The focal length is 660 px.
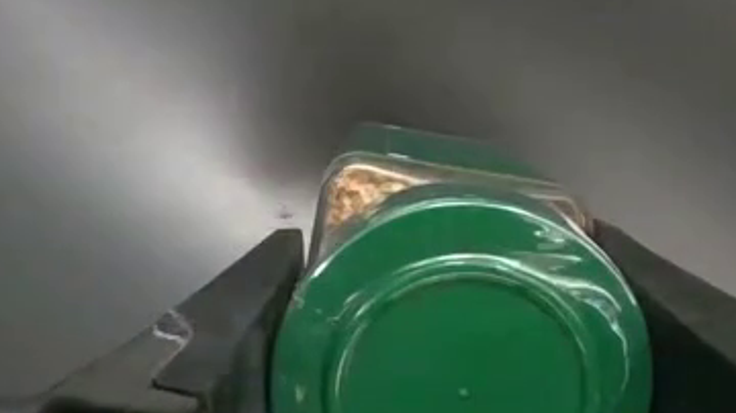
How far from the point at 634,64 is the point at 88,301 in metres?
0.216

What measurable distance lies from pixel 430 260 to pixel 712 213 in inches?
7.86

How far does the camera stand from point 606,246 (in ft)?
0.316

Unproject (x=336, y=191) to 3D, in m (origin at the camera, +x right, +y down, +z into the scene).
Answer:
(-0.005, -0.003, 0.104)

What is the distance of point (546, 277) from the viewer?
7.7 cm

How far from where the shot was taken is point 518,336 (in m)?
0.079

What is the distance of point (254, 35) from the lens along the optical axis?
233 millimetres

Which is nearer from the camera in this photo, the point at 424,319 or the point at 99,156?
the point at 424,319

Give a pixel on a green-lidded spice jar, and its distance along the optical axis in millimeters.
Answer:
(458, 379), 80 millimeters

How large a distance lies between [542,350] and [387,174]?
0.119 feet

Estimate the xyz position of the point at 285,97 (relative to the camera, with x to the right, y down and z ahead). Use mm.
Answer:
(-29, -39, 236)

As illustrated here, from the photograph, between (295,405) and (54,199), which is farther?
(54,199)

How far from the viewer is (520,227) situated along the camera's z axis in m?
0.078

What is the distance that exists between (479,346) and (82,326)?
21.3cm

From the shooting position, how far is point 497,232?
7.8 cm

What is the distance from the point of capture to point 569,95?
0.233 m

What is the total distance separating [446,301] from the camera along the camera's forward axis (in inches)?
3.09
